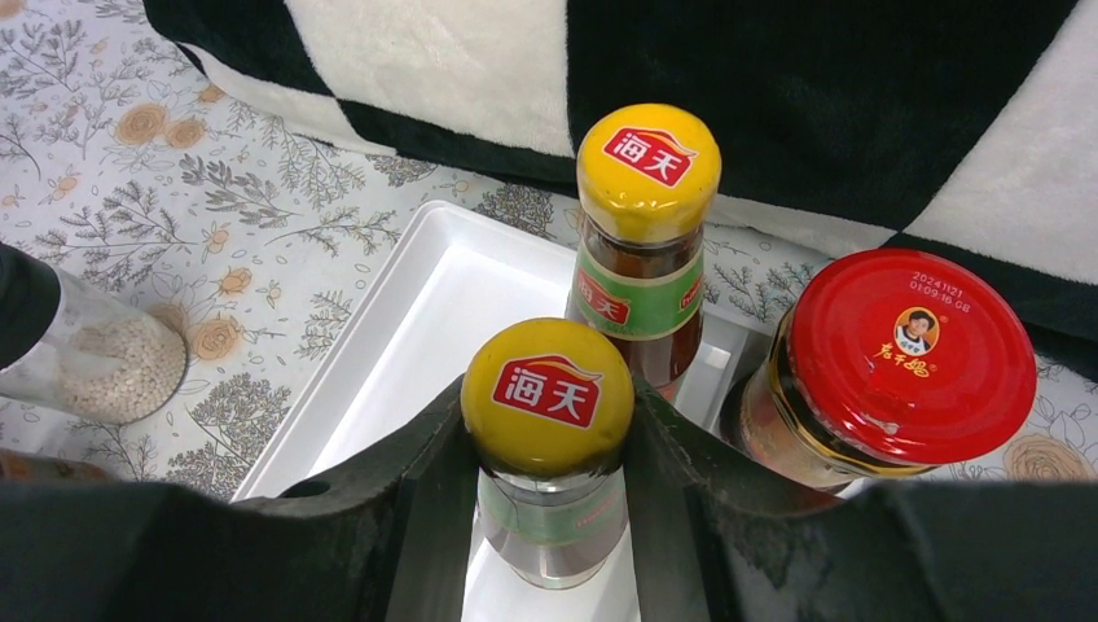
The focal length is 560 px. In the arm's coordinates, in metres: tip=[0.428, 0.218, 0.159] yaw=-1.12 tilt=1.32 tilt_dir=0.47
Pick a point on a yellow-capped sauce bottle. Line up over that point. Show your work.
Yellow-capped sauce bottle: at (547, 388)
Spot straight below the gripper: (551, 386)
Error right in the picture ≈ 0.003 m
Error up in the picture ≈ -0.015 m
Picture right, in the arm's axes = (cos(yaw), sin(yaw)) = (cos(-1.12), sin(-1.12)) = (0.436, -0.900)
Picture up, in the arm's axes = (-sin(yaw), cos(yaw)) = (0.900, 0.436)
Move = error right * picture right + error up * picture up = 0.003 * (0.436, -0.900) + (-0.015) * (0.900, 0.436) = (-0.012, -0.009) m
Goal = tip + move = (0.428, 0.218) + (-0.012, -0.009) = (0.416, 0.209) m
Length of the move = sqrt((-0.012)^2 + (-0.009)^2) = 0.015 m
Lined up already (within 0.02 m)? 0.015 < 0.02, so yes
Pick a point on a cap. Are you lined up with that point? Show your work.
Cap: at (913, 363)
Spot straight below the gripper: (551, 386)
Error right in the picture ≈ 0.101 m
Error up in the picture ≈ 0.008 m
Picture right, in the arm's axes = (cos(yaw), sin(yaw)) = (cos(-1.12), sin(-1.12)) = (0.436, -0.900)
Picture up, in the arm's axes = (-sin(yaw), cos(yaw)) = (0.900, 0.436)
Move = error right * picture right + error up * picture up = 0.101 * (0.436, -0.900) + 0.008 * (0.900, 0.436) = (0.051, -0.087) m
Goal = tip + move = (0.428, 0.218) + (0.051, -0.087) = (0.479, 0.131) m
Length of the move = sqrt(0.051^2 + (-0.087)^2) = 0.101 m
Lined up (within 0.02 m)? 0.101 >= 0.02, so no
